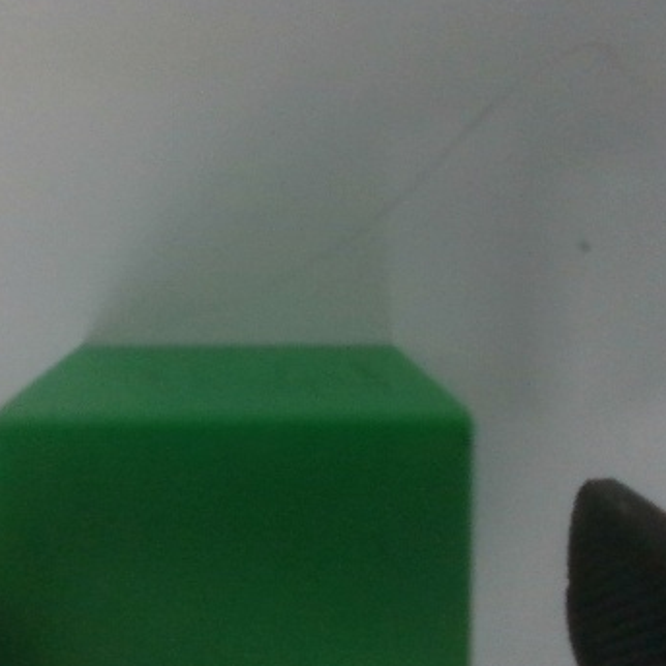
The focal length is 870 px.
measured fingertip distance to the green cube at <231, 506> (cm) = 2.6
